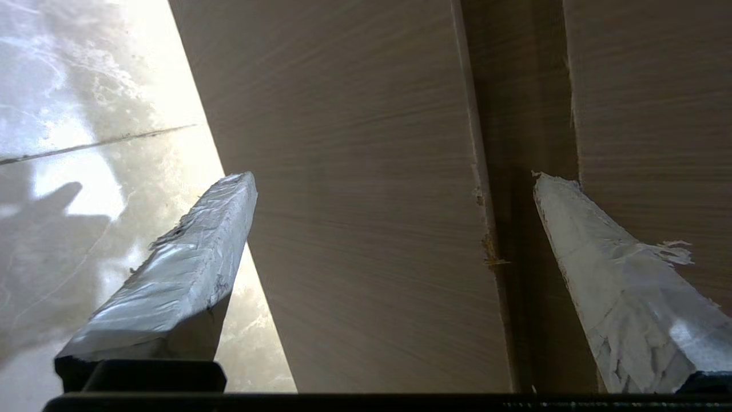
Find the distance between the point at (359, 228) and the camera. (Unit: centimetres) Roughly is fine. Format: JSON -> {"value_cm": 18}
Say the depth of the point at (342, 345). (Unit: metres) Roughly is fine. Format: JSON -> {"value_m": 0.24}
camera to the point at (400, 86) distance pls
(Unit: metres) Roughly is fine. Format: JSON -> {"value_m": 0.14}
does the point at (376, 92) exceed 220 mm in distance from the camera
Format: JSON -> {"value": false}
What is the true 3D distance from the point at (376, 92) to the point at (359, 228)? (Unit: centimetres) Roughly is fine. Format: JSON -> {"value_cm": 7}
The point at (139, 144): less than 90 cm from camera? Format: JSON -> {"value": true}
